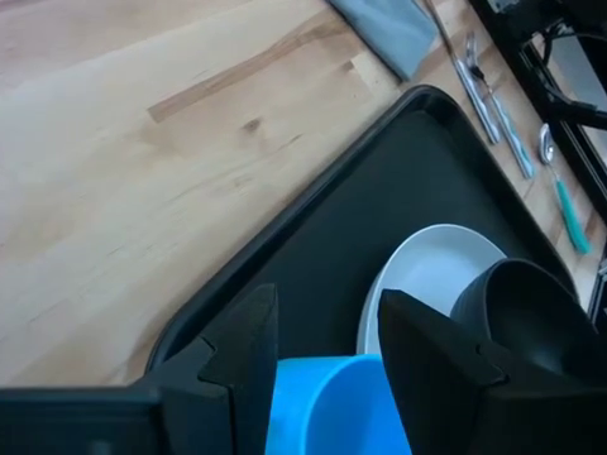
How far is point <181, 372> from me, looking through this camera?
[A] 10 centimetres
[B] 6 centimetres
B
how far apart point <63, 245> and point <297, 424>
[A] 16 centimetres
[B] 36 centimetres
A
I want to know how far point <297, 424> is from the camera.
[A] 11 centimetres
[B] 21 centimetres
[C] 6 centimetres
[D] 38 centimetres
B
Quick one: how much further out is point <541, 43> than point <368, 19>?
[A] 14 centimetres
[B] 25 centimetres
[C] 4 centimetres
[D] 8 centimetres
B
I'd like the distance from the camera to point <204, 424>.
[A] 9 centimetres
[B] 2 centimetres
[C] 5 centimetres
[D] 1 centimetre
C
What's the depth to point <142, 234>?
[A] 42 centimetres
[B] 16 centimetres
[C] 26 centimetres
C
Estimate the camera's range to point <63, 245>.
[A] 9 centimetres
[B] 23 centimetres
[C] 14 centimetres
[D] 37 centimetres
B
